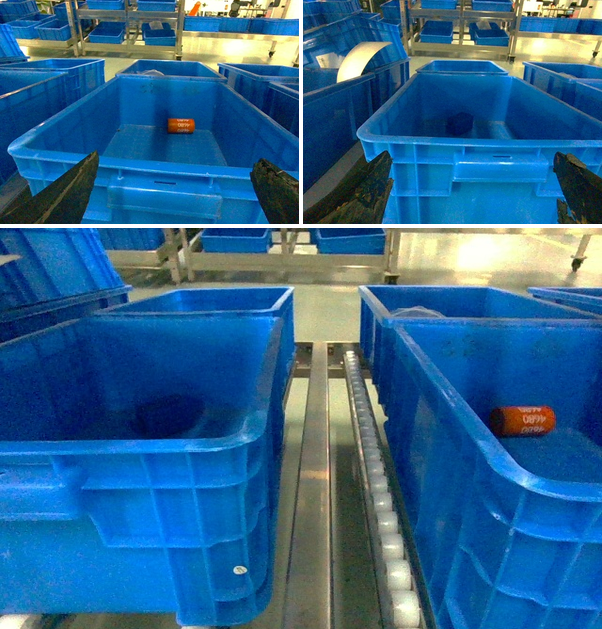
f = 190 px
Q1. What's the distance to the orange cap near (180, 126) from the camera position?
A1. 54.1 cm

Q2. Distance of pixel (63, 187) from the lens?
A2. 7.5 cm

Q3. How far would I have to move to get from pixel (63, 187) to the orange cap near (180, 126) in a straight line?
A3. 48.0 cm

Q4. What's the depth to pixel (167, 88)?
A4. 55.3 cm

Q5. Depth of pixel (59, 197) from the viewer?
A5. 6.9 cm

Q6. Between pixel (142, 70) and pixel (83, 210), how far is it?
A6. 93.0 cm

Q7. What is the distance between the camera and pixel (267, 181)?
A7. 8.6 cm

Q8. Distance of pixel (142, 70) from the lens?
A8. 97.6 cm

